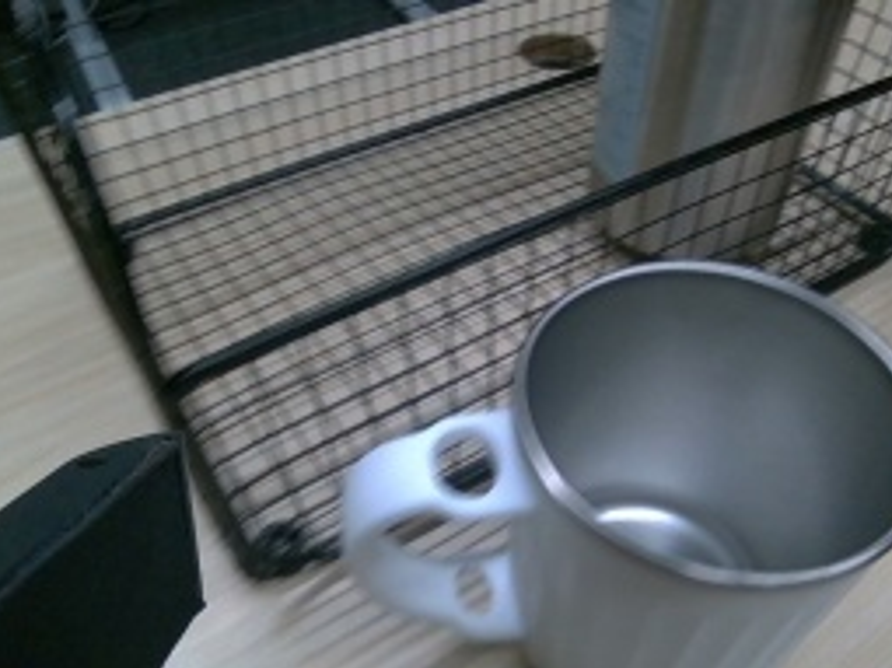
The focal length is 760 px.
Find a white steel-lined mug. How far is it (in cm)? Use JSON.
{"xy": [711, 438], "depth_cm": 22.1}
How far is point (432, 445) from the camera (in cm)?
16.4
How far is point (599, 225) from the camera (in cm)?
34.0
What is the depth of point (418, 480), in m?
0.159
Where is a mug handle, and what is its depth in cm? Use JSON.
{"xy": [397, 491], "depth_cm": 15.9}
